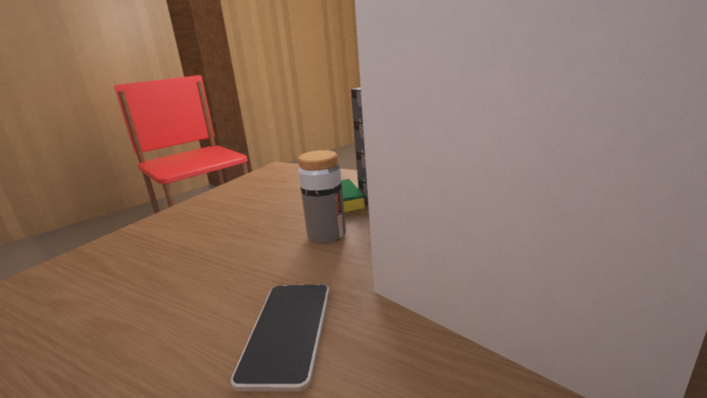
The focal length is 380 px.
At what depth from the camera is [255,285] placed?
1.631 ft

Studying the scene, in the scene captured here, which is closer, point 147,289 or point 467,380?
point 467,380

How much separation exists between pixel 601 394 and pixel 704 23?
26.7 cm

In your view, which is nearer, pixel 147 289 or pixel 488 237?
pixel 488 237

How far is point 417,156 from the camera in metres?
0.353

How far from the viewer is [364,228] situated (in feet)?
2.047

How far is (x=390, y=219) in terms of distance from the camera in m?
0.404

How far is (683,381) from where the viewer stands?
25.7 centimetres

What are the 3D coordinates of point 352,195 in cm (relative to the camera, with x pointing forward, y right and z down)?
(68.7, -0.2, -0.6)

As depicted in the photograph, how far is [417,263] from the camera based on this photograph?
0.398 m

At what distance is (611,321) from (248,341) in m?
0.320

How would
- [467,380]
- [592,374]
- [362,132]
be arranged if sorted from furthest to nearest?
1. [362,132]
2. [467,380]
3. [592,374]

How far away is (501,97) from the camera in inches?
11.06

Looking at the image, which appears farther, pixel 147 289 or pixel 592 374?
pixel 147 289

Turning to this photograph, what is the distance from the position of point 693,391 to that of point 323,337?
1.048 feet

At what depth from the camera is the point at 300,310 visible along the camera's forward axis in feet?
1.410

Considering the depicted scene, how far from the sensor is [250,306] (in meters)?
0.457

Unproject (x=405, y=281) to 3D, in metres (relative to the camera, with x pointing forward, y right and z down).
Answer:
(0.420, 0.057, 0.091)

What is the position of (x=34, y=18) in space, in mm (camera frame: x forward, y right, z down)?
(2135, -1784, -1008)

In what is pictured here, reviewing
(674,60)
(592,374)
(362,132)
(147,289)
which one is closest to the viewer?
(674,60)

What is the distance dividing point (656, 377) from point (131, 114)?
2.165 meters

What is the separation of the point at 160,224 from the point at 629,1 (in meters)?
0.722

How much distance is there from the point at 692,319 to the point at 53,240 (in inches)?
112.60
